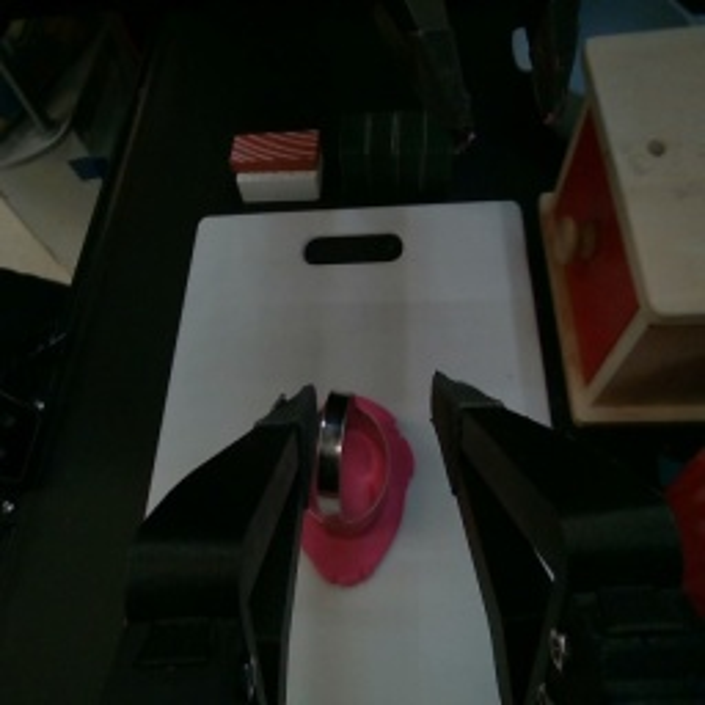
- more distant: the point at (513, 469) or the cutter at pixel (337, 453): The cutter at pixel (337, 453)
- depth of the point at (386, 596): 24.9 cm
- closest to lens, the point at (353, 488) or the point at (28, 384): The point at (353, 488)
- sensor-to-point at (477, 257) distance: 32.8 cm
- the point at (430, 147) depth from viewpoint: 34.1 cm
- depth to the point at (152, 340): 33.2 cm
